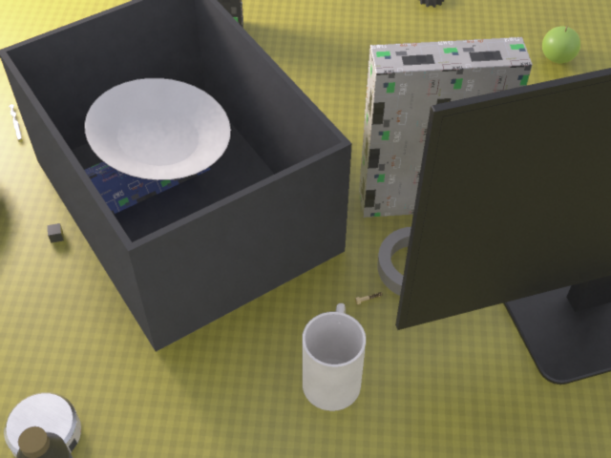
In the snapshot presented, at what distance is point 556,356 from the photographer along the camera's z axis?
109.7 centimetres

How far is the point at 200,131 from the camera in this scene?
1.198 metres

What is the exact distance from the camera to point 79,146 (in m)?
1.333

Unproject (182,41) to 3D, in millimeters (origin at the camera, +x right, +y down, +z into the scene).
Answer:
(-188, -287, 1305)

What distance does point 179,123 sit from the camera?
1.204m

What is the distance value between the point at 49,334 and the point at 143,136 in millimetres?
294

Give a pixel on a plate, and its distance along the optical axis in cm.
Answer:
(158, 129), 119.0 cm

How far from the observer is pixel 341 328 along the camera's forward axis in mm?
1039

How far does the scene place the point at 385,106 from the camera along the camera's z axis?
107.6cm

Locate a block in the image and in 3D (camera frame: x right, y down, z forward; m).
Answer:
(55, 233), at (-0.353, 0.006, 1.208)

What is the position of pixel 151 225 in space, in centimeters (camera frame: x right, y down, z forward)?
(-22.3, -0.5, 123.6)

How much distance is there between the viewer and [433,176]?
803mm

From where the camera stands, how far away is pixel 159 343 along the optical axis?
1.102 meters

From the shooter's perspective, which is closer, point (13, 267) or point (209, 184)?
point (13, 267)

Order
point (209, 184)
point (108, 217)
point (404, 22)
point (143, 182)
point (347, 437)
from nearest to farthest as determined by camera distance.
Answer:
point (108, 217), point (347, 437), point (143, 182), point (209, 184), point (404, 22)

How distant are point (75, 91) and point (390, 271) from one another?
531mm

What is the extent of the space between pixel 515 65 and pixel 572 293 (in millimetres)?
316

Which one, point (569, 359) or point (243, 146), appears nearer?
point (569, 359)

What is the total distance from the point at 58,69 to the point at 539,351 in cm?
76.5
